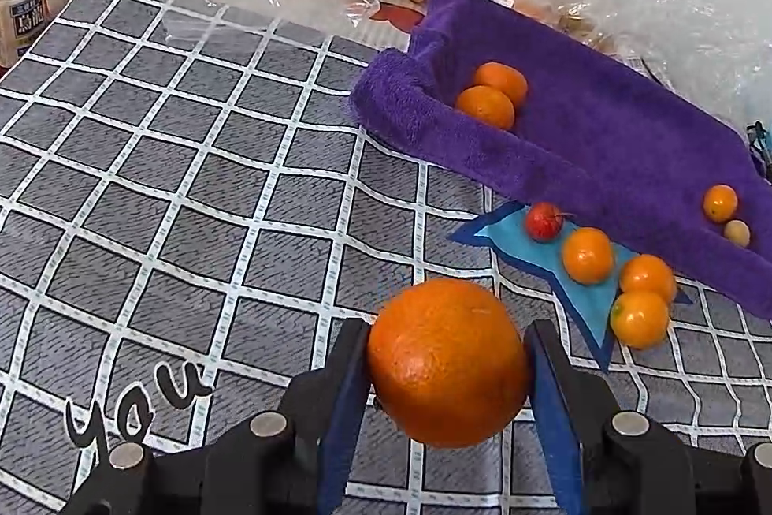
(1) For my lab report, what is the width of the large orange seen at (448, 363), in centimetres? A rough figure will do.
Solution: Roughly 4 cm.
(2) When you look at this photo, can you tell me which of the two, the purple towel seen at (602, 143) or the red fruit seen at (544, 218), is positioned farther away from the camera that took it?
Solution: The purple towel is more distant.
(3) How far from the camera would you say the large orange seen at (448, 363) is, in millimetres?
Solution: Roughly 99 mm from the viewpoint.
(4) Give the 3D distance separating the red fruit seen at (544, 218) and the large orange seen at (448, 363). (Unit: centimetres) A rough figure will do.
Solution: It comes to 19 cm.
